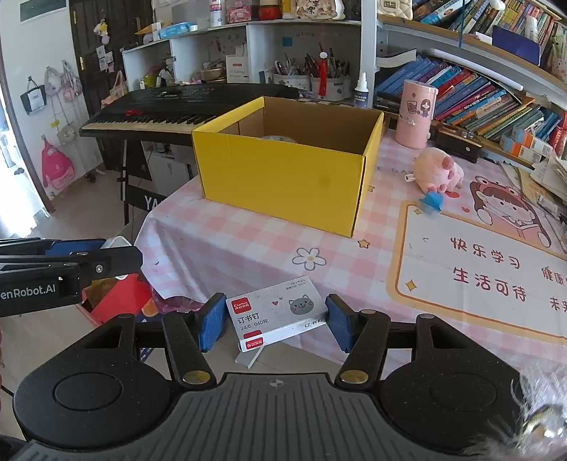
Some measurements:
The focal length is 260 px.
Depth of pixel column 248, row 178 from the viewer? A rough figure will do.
~35 centimeters.

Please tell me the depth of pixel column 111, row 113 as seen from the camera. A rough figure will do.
~91 centimeters.

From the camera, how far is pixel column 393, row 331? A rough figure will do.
~9 centimeters.

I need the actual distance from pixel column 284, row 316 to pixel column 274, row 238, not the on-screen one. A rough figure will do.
~22 centimeters.

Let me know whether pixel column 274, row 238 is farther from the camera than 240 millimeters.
Yes.

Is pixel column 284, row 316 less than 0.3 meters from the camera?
Yes.

